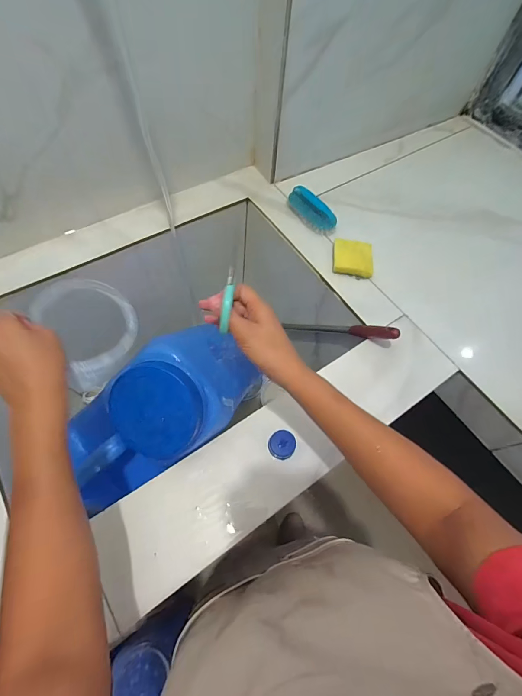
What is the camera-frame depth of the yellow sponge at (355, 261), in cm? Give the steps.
Edge pixels: (332, 258), (373, 258)
Real size across the view: about 7.7 cm
Size in pixels = 373 - 332 = 41 px
Focal length: about 330 px
Depth = focal length * real size / size in pixels = 330 * 7.7 / 41 = 62.0 cm
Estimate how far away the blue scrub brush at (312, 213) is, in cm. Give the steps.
Edge pixels: (290, 191), (333, 230)
Real size across the view: about 11.8 cm
Size in pixels = sqrt((333 - 290)^2 + (230 - 191)^2) = 58 px
Depth = focal length * real size / size in pixels = 330 * 11.8 / 58 = 67.1 cm
